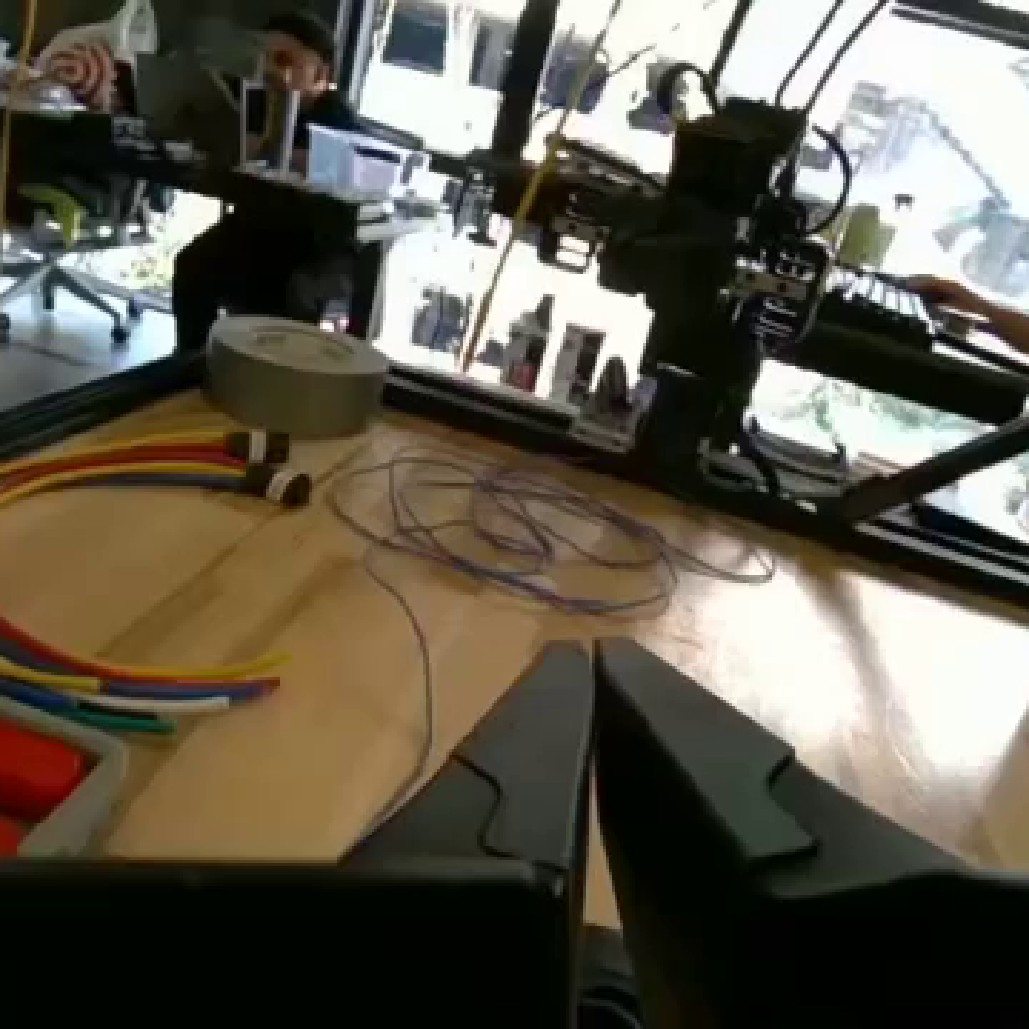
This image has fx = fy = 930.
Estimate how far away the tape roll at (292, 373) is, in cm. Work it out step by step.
Actual span ≈ 12.6 cm
Edges: (207, 360), (378, 396)
Span in pixels = √((378 - 207)² + (396 - 360)²) = 175 px
Distance = focal length · actual span / span in pixels = 930 · 12.6 / 175 = 67.0 cm
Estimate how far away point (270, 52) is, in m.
2.596
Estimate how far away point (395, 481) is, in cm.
63.8
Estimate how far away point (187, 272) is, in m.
2.970
